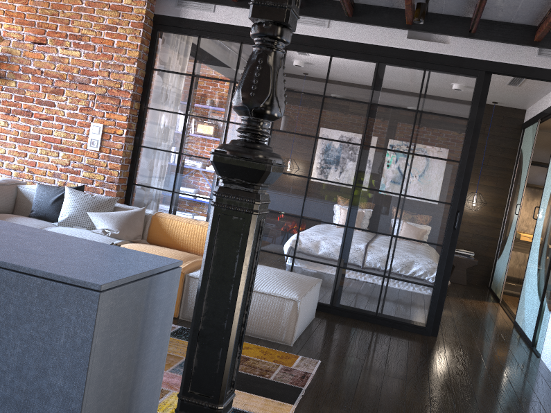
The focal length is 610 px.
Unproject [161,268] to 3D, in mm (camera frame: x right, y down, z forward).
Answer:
(-391, 214, 2118)

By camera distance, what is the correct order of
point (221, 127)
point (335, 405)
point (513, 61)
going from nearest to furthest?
point (335, 405), point (513, 61), point (221, 127)

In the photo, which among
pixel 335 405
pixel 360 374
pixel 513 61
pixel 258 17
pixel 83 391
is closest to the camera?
pixel 83 391

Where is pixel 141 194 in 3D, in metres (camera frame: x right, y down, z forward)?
(-1.31, -0.12, 6.03)

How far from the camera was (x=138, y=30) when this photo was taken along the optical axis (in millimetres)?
5770

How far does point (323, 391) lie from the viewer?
3.58 m

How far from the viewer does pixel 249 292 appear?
204cm

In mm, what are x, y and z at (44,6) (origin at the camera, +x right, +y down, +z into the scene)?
(-2224, -1920, 5981)

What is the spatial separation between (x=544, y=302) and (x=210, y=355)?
4685 millimetres

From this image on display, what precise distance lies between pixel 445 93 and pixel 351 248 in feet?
5.26

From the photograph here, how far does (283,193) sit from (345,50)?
141cm

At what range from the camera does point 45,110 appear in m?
6.01

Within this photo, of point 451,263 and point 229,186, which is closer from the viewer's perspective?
point 229,186

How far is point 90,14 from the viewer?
19.3 feet

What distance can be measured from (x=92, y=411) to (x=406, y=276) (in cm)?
404

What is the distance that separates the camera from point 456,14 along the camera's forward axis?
5039mm

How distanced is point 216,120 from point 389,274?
216 cm

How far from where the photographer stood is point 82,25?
589 cm

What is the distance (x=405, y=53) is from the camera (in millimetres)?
5400

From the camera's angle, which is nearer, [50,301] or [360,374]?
[50,301]

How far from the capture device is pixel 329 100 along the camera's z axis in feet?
18.3

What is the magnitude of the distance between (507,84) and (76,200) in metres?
5.26

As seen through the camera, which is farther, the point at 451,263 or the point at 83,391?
the point at 451,263
